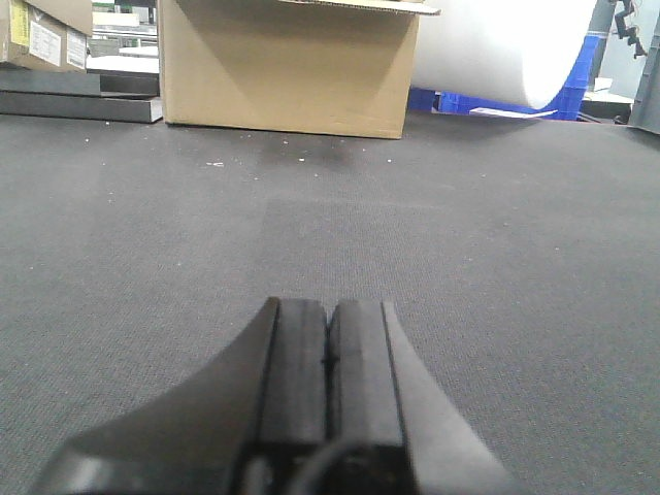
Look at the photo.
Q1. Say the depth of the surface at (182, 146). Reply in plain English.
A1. Measured from the camera, the surface at (182, 146) is 797 millimeters away.

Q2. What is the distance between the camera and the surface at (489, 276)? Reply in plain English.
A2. The camera is separated from the surface at (489, 276) by 463 millimeters.

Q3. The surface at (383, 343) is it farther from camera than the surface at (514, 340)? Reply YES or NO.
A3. NO

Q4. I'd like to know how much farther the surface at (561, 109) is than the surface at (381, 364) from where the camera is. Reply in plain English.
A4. The surface at (561, 109) is farther from the camera than the surface at (381, 364) by 1424 millimeters.

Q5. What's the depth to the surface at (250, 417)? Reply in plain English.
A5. Looking through the camera, the surface at (250, 417) is about 68 millimeters away.

